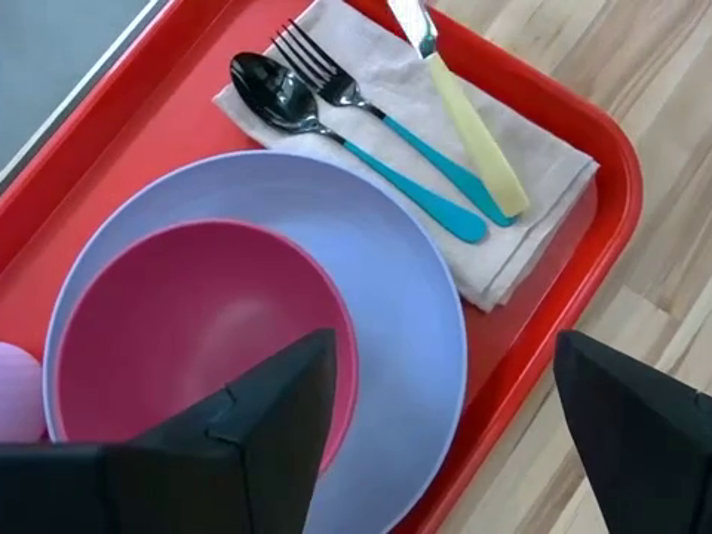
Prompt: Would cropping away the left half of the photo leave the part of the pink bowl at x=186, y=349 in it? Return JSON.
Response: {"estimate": "no"}

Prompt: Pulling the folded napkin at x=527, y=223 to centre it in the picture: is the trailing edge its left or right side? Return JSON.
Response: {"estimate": "right"}

